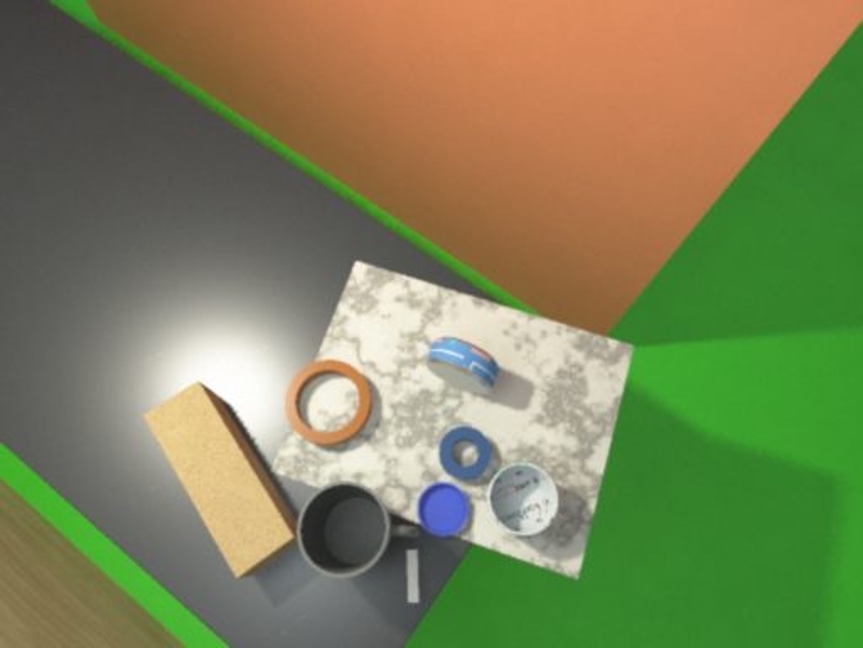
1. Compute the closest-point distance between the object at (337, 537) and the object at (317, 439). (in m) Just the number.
0.059
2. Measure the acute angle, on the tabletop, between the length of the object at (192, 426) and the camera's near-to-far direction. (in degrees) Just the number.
35
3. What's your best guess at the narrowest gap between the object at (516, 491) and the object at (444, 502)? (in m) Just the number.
0.024
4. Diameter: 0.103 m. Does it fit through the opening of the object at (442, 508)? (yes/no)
No.
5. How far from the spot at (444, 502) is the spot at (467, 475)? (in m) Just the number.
0.043
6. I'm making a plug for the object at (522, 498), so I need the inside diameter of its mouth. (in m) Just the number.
0.071
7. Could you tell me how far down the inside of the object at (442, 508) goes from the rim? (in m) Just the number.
0.009
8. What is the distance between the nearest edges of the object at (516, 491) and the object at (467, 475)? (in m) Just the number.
0.016
